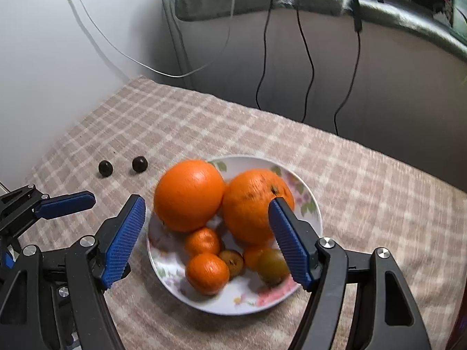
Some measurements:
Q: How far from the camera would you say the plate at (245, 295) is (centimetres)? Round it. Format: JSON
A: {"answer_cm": 15}
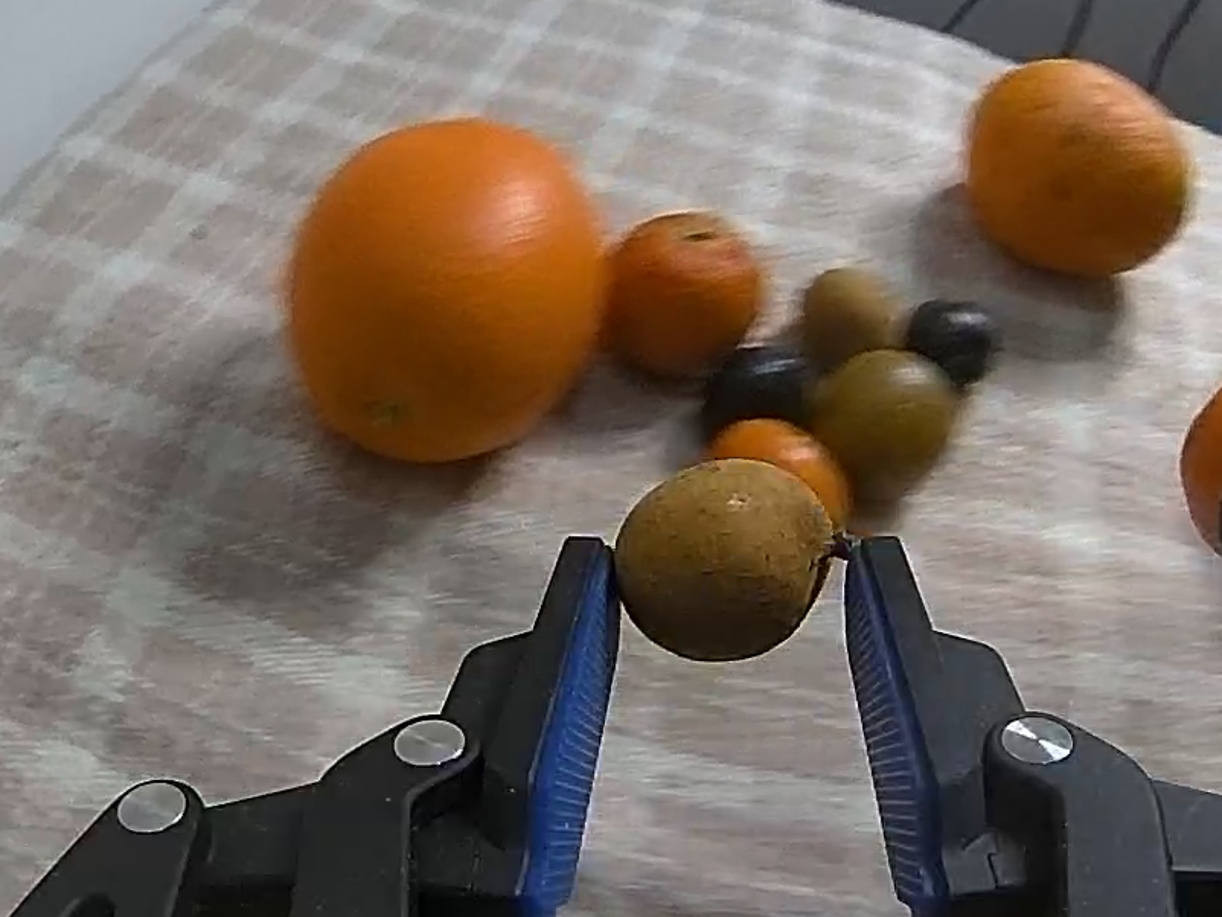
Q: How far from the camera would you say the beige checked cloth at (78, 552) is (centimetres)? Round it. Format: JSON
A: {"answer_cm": 15}
